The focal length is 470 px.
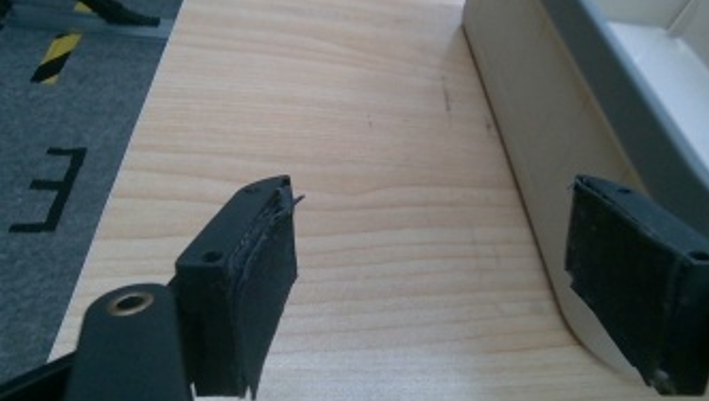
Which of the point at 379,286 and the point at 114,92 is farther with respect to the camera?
the point at 114,92

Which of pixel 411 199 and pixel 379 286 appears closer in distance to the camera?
pixel 379 286

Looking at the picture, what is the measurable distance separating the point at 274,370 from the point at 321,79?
15.1 centimetres

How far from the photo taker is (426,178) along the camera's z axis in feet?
0.70

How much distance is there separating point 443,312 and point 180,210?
0.11 metres

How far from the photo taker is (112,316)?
6.5cm

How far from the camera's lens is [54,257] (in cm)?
79.5

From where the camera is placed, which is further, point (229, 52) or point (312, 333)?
point (229, 52)

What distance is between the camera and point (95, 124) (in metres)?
0.98

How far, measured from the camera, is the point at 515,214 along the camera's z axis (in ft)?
0.67

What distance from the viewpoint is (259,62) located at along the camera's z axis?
0.25 meters

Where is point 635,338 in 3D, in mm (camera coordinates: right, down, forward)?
(48, 24, 77)

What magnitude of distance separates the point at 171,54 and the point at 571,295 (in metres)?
0.22

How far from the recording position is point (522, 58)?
202mm

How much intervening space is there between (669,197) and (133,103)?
3.573 ft

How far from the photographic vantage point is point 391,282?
0.18 m

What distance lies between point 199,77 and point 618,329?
216 mm

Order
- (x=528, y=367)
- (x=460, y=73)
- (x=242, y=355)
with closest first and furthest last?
(x=242, y=355)
(x=528, y=367)
(x=460, y=73)

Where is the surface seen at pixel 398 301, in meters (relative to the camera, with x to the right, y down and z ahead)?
(0.017, 0.038, 0.174)

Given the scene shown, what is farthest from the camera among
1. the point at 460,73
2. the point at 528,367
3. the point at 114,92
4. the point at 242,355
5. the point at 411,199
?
the point at 114,92

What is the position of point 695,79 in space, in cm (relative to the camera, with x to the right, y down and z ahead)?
(22.9, -8.1, 29.2)

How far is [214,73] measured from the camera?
0.781ft

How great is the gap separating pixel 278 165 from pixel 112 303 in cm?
14.3
